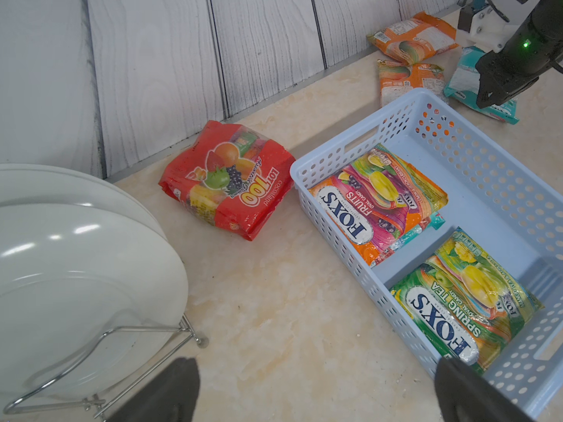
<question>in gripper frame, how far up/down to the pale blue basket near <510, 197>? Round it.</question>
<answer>It's 5 centimeters down in the gripper's frame.</answer>
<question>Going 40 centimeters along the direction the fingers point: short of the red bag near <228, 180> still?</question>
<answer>No</answer>
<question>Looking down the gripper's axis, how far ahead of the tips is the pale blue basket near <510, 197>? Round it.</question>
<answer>Roughly 26 centimeters ahead of the tips.</answer>
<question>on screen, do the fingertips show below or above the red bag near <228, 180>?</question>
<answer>In the shot, the fingertips are below the red bag near <228, 180>.</answer>
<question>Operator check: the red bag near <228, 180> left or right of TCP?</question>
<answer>Left for the red bag near <228, 180>.</answer>
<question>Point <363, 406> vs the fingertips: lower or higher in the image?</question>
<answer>In the image, point <363, 406> appears lower than the fingertips.</answer>
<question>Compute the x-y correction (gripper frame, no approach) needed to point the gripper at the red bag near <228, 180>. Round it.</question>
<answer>It's 11 centimeters left and 3 centimeters down.</answer>
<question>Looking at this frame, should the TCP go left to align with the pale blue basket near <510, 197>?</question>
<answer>No</answer>
